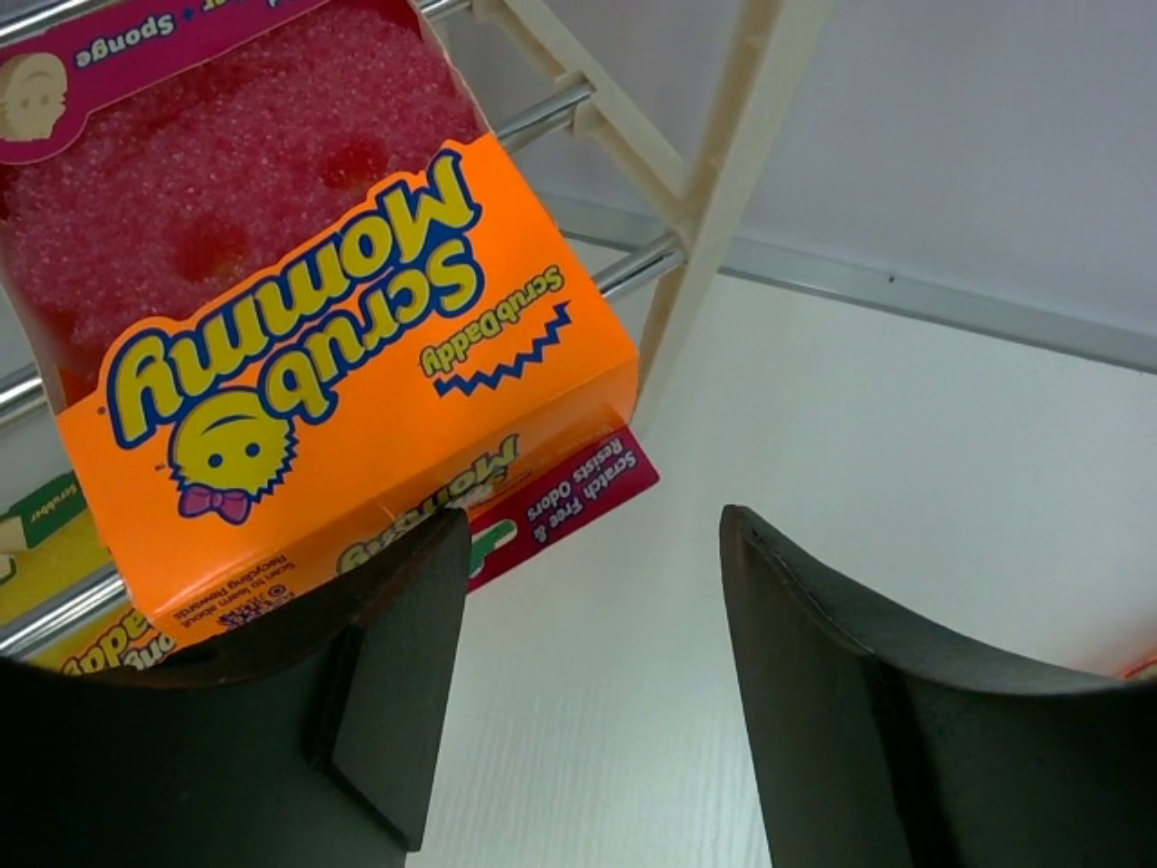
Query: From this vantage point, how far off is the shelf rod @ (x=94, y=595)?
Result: Roughly 15.8 cm from the viewpoint.
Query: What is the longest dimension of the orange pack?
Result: Roughly 9.7 cm at its longest.
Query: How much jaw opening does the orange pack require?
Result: Somewhere near 5.6 cm.
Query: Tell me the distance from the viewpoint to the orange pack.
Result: Approximately 12.8 cm.
